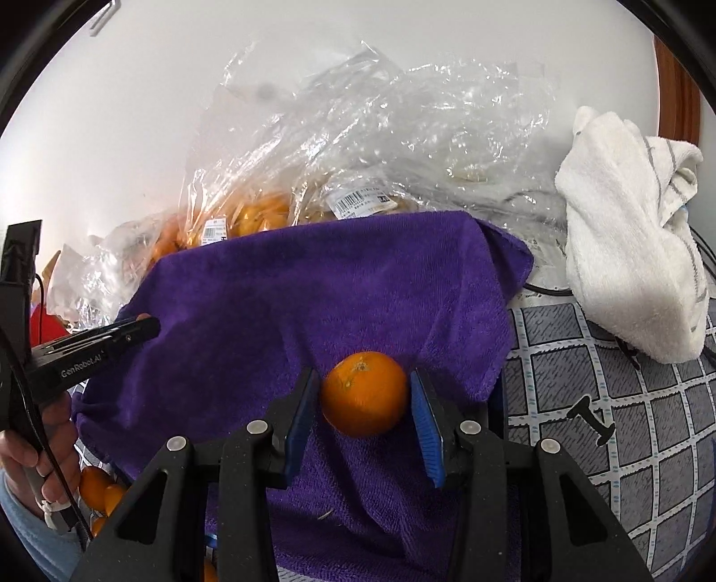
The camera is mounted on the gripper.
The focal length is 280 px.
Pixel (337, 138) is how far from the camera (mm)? 239 millimetres
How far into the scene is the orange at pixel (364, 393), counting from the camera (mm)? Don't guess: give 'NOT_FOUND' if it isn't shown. 107 millimetres
